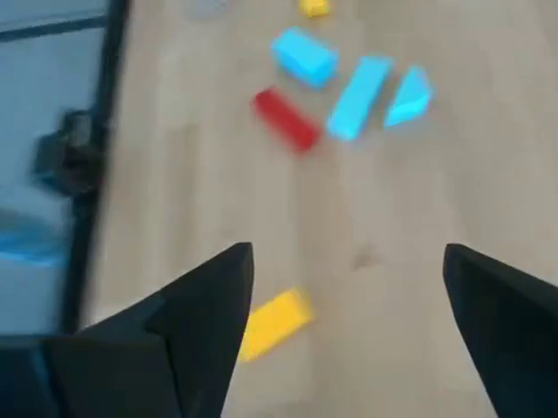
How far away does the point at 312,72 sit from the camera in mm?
386

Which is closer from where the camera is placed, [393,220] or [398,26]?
[393,220]

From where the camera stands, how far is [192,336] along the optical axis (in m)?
0.075

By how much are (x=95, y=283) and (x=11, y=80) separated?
30.9 centimetres

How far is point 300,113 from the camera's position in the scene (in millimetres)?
385

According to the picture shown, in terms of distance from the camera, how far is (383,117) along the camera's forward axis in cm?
38.2

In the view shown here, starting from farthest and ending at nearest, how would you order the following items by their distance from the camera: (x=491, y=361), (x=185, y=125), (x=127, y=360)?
(x=185, y=125)
(x=491, y=361)
(x=127, y=360)

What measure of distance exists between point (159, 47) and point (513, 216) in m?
0.438

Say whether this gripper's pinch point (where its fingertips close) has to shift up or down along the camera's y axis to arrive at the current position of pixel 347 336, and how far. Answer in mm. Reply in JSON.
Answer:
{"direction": "down", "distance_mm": 83}

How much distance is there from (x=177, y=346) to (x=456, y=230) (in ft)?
1.001

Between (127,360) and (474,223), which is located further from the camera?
(474,223)

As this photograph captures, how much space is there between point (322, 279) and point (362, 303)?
0.038 m

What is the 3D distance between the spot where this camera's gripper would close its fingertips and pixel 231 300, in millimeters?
34

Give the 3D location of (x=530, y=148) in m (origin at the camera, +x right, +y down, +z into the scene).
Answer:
(0.244, -0.059, 0.343)

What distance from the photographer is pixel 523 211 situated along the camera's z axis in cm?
31.8

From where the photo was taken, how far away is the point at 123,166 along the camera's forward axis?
1.319ft

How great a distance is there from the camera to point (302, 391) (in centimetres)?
28.3

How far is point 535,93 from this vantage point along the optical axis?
14.50 inches

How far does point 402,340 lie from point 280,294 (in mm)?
104

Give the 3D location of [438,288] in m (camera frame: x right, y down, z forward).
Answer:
(0.132, 0.066, 0.301)

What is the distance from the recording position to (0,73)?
0.492 meters

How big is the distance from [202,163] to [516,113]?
1.060 ft

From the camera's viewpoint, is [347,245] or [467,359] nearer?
[467,359]

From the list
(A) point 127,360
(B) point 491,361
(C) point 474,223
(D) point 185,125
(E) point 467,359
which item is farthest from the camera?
(D) point 185,125

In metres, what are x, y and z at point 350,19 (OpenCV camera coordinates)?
(0.088, -0.231, 0.450)

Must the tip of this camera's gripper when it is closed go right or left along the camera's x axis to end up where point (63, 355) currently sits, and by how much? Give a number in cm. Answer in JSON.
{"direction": "left", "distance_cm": 4.4}

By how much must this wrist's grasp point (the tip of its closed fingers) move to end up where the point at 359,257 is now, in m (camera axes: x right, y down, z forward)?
(0.051, 0.024, 0.214)
